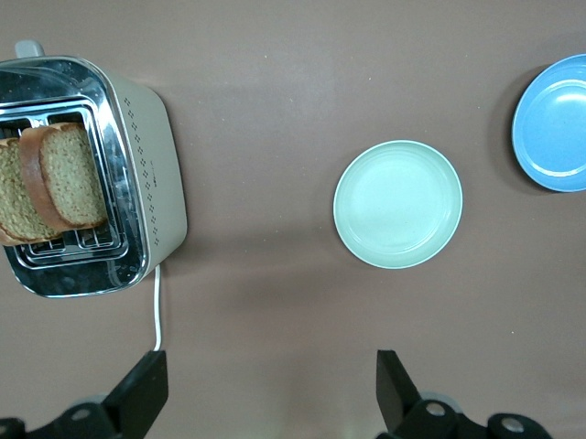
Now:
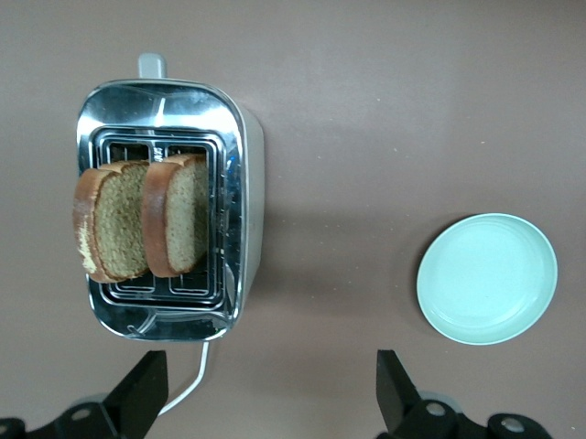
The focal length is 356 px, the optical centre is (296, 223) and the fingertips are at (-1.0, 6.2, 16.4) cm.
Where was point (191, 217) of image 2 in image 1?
[84, 178]
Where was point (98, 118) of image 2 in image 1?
out of view
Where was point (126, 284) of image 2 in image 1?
[42, 250]
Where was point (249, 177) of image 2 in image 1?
[128, 133]
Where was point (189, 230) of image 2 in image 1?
[85, 189]
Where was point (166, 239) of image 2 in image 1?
[50, 192]
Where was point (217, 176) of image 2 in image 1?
[97, 137]
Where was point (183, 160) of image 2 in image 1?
[60, 125]
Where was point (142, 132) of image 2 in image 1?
[21, 107]
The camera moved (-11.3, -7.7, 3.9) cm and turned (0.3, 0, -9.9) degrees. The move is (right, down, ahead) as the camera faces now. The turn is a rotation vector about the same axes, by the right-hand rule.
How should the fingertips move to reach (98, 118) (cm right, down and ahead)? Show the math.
Same point in image 1: out of view, so can't triangulate
Depth by eye ≈ 30.6 cm
Right of the camera ≈ -17.2 cm
Down from the camera ≈ -9.1 cm
Offset = (right, down, depth) - fingertips = (-17.2, -9.1, 30.6) - (-1.0, 6.2, 16.4) = (-16.2, -15.3, 14.2) cm
Between the fingers? no
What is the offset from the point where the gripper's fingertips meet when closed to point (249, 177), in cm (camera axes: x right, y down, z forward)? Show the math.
Same point in image 1: (128, 133)
Lens distortion: small
Corrected for the turn = (128, 133) rotated by (-0.3, 0, 9.9) degrees = (146, 107)
Parallax in x = 146 - 249 = -103 px
Pixels from centre = 146 - 296 = -150 px
Depth = (focal length · move right - pixels from centre · move ahead) / parallax = (356 · (-11.3) - (-150) · 3.9) / (-103) = (-4022.8 - (-585)) / (-103) = -3437.8 / (-103) = 33.4 cm
Right of the camera = (x - centre x) · depth / focal length = (249 - 296) · 33.4 / 356 = -4.4 cm
Down from the camera = (y - centre y) · depth / focal length = (177 - 223) · 33.4 / 356 = -4.3 cm
Offset = (right, down, depth) - fingertips = (-4.4, -4.3, 33.4) - (-1.0, 6.2, 16.4) = (-3.4, -10.5, 17.0) cm
Between the fingers? no
